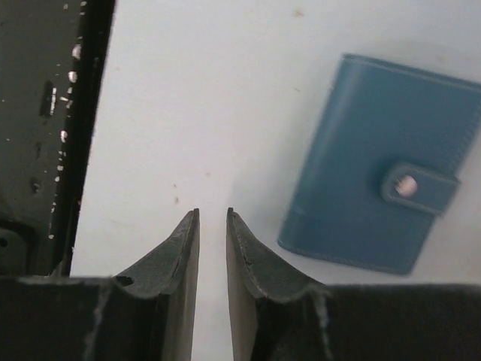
How far forward along the gripper's pointing direction does the wallet at pixel (401, 119) sit relative to the gripper's fingertips?
[A] 36 mm [B] 17 mm
A
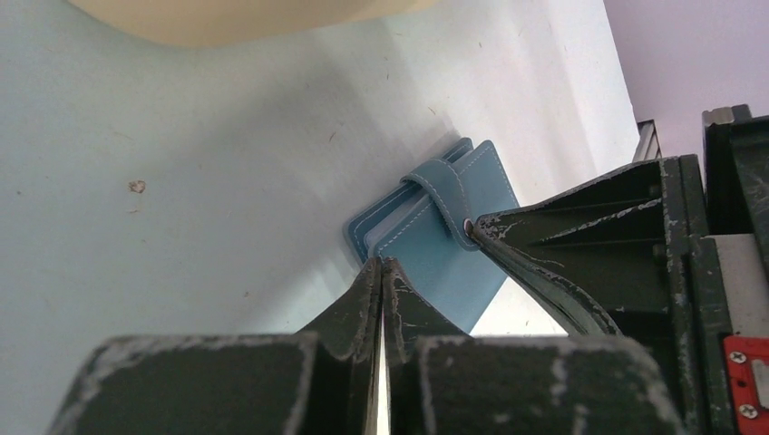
How far forward along the gripper's pointing direction does the wallet at pixel (455, 189) sit relative to the gripper's fingertips?
[A] 40 mm [B] 24 mm
A
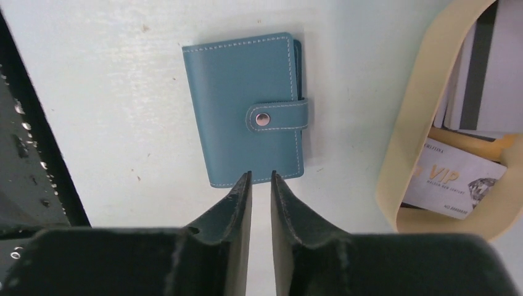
How far forward along the gripper's pointing direction does the beige tray at pixel (493, 217) sit relative to the gripper's fingertips? A rough figure will do.
10 mm
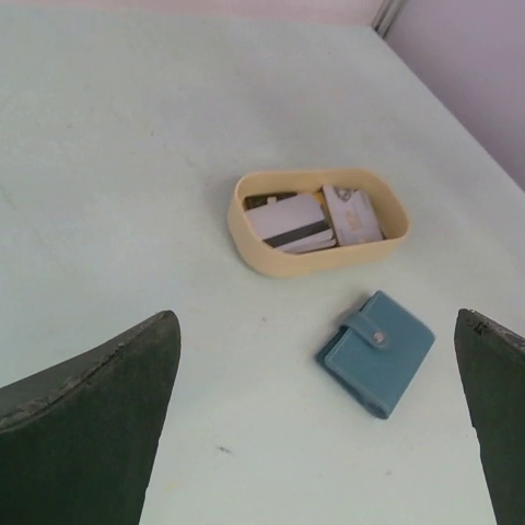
How far forward along the gripper's pointing direction does the wallet at pixel (372, 356) sit relative to the gripper's fingertips?
[A] 241 mm [B] 118 mm
B
